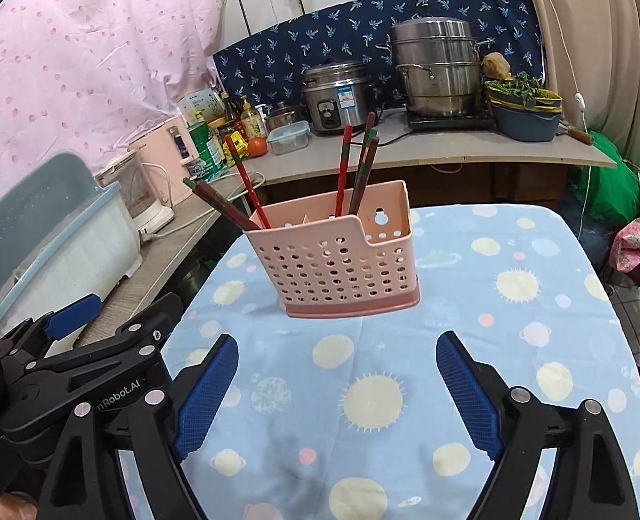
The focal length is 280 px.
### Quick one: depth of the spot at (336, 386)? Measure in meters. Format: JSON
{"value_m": 0.295}

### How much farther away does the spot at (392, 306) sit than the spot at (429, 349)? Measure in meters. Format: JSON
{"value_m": 0.061}

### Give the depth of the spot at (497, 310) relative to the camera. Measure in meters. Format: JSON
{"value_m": 0.297}

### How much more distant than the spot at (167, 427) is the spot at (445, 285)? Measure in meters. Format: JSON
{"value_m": 0.295}

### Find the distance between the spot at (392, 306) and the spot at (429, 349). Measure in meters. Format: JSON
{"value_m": 0.079}

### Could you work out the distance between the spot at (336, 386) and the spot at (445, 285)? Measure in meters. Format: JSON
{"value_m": 0.194}

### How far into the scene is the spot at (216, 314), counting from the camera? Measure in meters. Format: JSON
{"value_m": 0.449}

